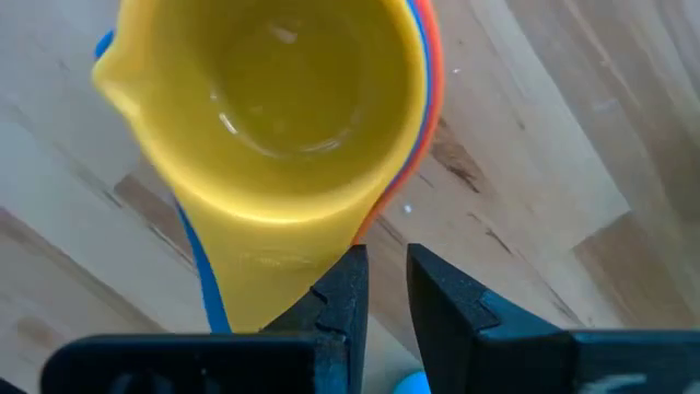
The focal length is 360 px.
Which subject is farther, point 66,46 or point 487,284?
point 487,284

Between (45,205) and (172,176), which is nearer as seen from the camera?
(172,176)

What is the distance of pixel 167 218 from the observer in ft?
0.539

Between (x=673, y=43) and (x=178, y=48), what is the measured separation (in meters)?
0.184

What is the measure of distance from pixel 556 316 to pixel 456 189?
96 millimetres

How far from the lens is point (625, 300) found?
188mm

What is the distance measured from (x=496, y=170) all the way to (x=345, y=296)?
115 millimetres

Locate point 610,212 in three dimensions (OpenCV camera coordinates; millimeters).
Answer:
(122, 7, 169)

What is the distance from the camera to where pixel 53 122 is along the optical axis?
0.147 m

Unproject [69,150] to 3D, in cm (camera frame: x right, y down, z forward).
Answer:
(-12.5, -2.1, 15.2)

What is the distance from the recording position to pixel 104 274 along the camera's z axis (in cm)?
17.4

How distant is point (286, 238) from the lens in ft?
0.321

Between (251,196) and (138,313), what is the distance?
0.431 ft

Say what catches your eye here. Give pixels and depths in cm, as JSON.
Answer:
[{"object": "yellow handle", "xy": [278, 278], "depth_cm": 10.4}]

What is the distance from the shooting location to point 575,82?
0.147m

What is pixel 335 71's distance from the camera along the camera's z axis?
13.5 centimetres

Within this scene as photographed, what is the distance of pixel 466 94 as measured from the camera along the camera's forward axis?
148 mm

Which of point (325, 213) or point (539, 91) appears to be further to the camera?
point (539, 91)
